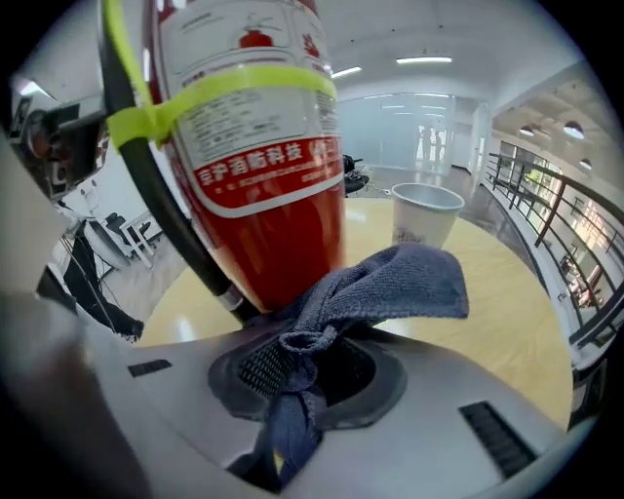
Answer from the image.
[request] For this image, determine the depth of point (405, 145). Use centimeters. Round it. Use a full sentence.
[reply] From the viewpoint of this photo, point (405, 145) is 352 cm away.
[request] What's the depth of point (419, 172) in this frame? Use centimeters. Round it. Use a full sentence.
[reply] Along the camera's viewing axis, point (419, 172) is 352 cm out.
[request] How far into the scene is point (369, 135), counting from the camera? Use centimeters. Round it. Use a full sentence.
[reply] Point (369, 135) has a depth from the camera of 408 cm.
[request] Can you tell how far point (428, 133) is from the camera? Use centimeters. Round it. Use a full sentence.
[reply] The camera is separated from point (428, 133) by 284 cm.
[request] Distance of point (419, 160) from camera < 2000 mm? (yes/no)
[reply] no
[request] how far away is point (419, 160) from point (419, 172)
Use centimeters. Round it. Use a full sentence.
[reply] The 3D distance between point (419, 172) and point (419, 160) comes to 41 cm.
